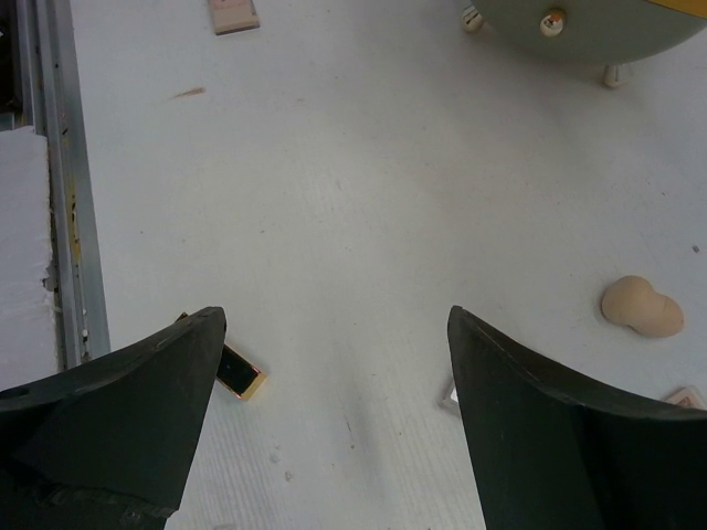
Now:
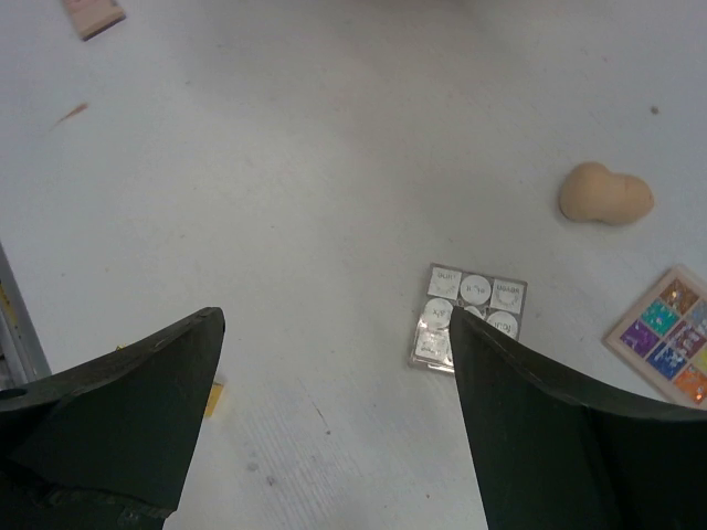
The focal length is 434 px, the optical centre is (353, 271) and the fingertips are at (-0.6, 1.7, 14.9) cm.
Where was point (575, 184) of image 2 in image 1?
[622, 291]
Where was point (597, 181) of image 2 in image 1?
[642, 294]
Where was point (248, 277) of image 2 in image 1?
[312, 286]
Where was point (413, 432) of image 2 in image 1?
[430, 466]
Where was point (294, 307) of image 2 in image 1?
[348, 325]
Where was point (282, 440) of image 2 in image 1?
[307, 441]
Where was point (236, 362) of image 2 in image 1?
[283, 359]
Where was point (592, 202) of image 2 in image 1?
[633, 310]
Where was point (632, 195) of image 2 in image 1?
[667, 315]
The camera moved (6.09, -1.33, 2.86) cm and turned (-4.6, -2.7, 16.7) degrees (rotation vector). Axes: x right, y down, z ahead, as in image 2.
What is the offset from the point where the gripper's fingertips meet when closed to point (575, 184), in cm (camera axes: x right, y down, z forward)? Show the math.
Match in image 1: (622, 291)
Lens distortion: small
With the camera's turn undone = (622, 291) rotated by (4.6, 2.7, -16.7) degrees = (642, 173)
Shift in x = 642 - 575 = 67 px
Pixels from centre = 642 - 353 = 289 px
Depth = (focal length * move right - pixels from centre * move ahead) / shift = (434 * 6.09 - 289 * 2.86) / 67 = (2643.06 - 826.54) / 67 = 1816.52 / 67 = 27.1 cm
Right of the camera = (x - centre x) * depth / focal length = (575 - 353) * 27.1 / 434 = 13.9 cm
Down from the camera = (y - centre y) * depth / focal length = (184 - 271) * 27.1 / 434 = -5.4 cm
Offset = (right, down, depth) - fingertips = (13.9, -5.4, 27.1) - (-0.6, 1.7, 14.9) = (14.5, -7.1, 12.2) cm
Is that point where the fingertips would close? no
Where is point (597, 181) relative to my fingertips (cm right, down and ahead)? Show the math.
Match in image 1: (642, 294)
Lens distortion: small
With the camera's turn undone = (642, 294) rotated by (4.6, 2.7, -16.7) degrees = (663, 169)
Shift in x = 663 - 597 = 66 px
Pixels from centre = 663 - 353 = 310 px
Depth = (focal length * move right - pixels from centre * move ahead) / shift = (434 * 6.09 - 310 * 2.86) / 66 = (2643.06 - 886.6) / 66 = 1756.46 / 66 = 26.6 cm
Right of the camera = (x - centre x) * depth / focal length = (597 - 353) * 26.6 / 434 = 15.0 cm
Down from the camera = (y - centre y) * depth / focal length = (181 - 271) * 26.6 / 434 = -5.5 cm
Offset = (right, down, depth) - fingertips = (15.0, -5.5, 26.6) - (-0.6, 1.7, 14.9) = (15.6, -7.2, 11.7) cm
Is that point where the fingertips would close? no
